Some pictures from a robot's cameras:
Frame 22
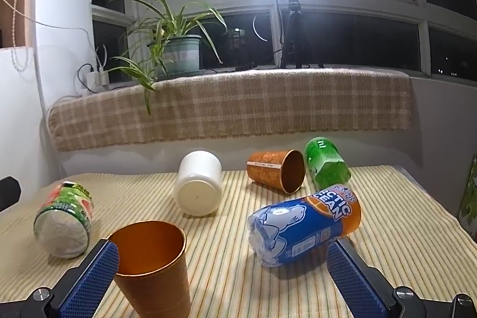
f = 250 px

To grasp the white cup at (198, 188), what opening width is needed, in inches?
2.6 inches
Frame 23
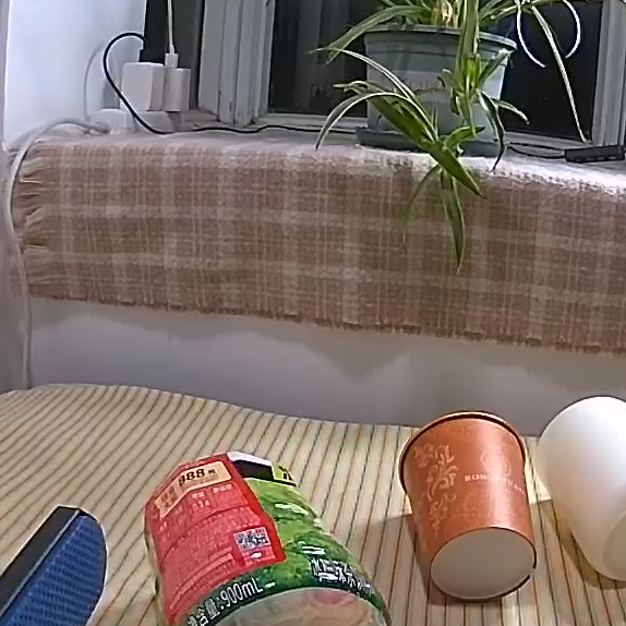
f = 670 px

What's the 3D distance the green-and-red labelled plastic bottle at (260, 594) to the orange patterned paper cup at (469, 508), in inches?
5.2 inches
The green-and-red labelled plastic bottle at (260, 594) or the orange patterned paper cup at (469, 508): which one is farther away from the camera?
the orange patterned paper cup
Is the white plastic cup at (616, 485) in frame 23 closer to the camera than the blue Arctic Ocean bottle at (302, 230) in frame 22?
nope
